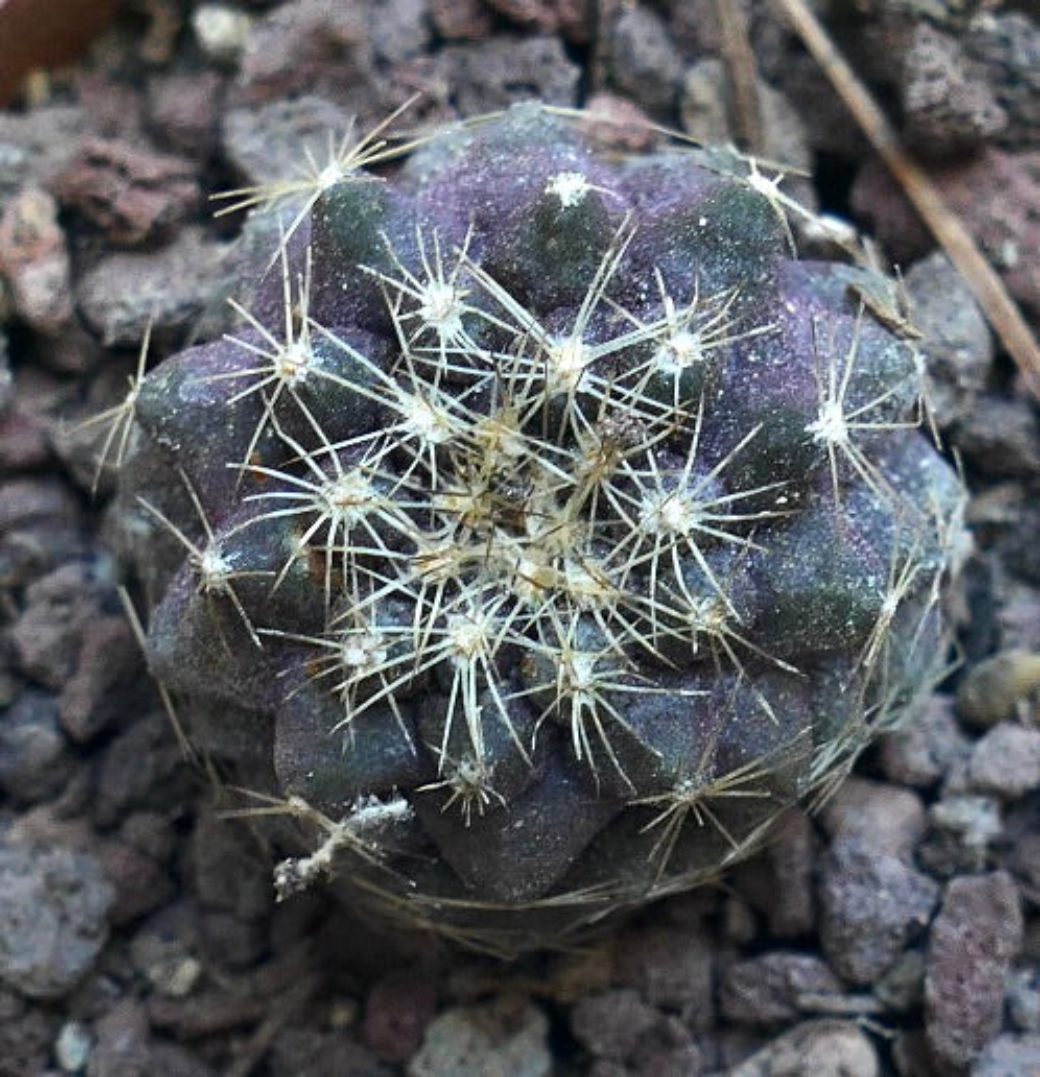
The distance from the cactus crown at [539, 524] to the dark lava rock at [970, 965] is 4 centimetres.
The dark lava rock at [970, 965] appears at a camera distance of 15 centimetres.
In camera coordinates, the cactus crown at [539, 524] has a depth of 13 centimetres.
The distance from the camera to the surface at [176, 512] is 14 centimetres.
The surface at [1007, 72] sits 16 centimetres from the camera.
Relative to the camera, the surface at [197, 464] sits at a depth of 13 centimetres.
